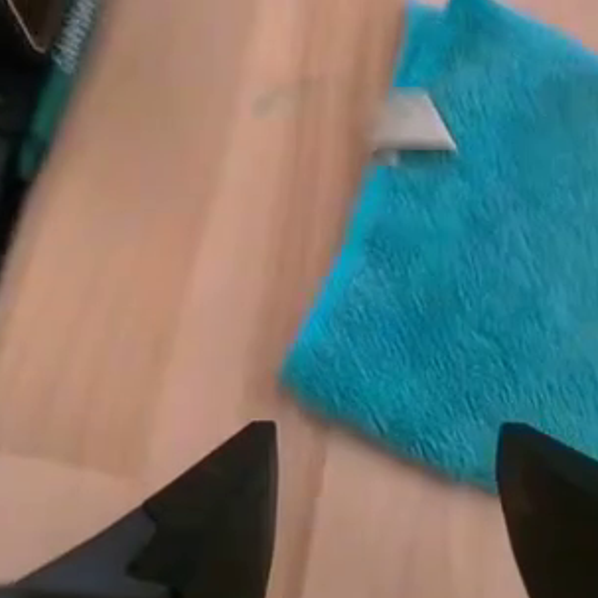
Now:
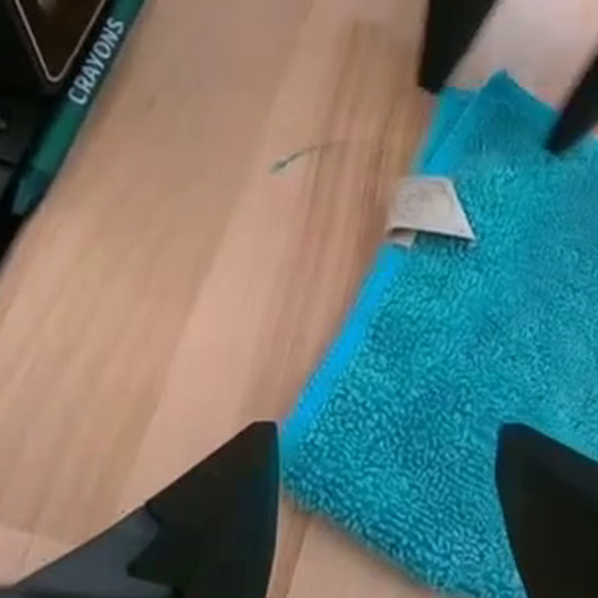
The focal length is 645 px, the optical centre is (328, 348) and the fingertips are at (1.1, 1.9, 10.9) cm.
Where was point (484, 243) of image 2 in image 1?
[467, 152]
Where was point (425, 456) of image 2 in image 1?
[431, 357]
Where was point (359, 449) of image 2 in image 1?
[368, 357]
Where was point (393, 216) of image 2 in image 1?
[376, 137]
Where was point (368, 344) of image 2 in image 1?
[366, 260]
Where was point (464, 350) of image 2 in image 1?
[459, 256]
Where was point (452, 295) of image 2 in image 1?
[441, 204]
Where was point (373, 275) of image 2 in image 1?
[364, 196]
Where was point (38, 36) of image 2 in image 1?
[22, 12]
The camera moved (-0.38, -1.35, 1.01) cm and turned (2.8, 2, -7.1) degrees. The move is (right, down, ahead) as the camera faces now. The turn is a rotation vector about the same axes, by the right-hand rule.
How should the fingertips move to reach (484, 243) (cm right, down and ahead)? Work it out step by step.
Match in image 1: (467, 152)
Lens distortion: small
With the camera's turn undone = (467, 152) rotated by (-2.8, -2, 7.1) degrees = (463, 204)
Parallax in y = 204 - 243 = -39 px
Pixels from centre = 204 - 348 = -144 px
Depth = (focal length × move down - pixels from centre × move ahead) / parallax = (645 × (-1.35) - (-144) × 1.01) / (-39) = (-870.75 - (-145.44)) / (-39) = -725.31 / (-39) = 18.6 cm
Right of the camera = (x - centre x) × depth / focal length = (484 - 328) × 18.6 / 645 = 4.5 cm
Down from the camera = (y - centre y) × depth / focal length = (243 - 348) × 18.6 / 645 = -3.0 cm
From the fingertips = (right, down, depth) - fingertips = (4.5, -3.0, 18.6) - (1.1, 1.9, 10.9) = (3.4, -4.9, 7.7) cm
If I closed now, would that point be between the fingertips? no
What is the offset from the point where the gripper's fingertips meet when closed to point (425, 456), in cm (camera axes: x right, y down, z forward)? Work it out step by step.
Match in image 1: (431, 357)
Lens distortion: small
With the camera's turn undone = (431, 357) rotated by (-2.8, -2, 7.1) degrees = (404, 400)
Parallax in y = 400 - 456 = -56 px
Pixels from centre = 400 - 348 = 52 px
Depth = (focal length × move down - pixels from centre × move ahead) / parallax = (645 × (-1.35) - 52 × 1.01) / (-56) = (-870.75 - 52.52) / (-56) = -923.27 / (-56) = 16.5 cm
Right of the camera = (x - centre x) × depth / focal length = (425 - 328) × 16.5 / 645 = 2.5 cm
Down from the camera = (y - centre y) × depth / focal length = (456 - 348) × 16.5 / 645 = 2.8 cm
From the fingertips = (right, down, depth) - fingertips = (2.5, 2.8, 16.5) - (1.1, 1.9, 10.9) = (1.4, 0.9, 5.6) cm
If I closed now, would that point be between the fingertips? no
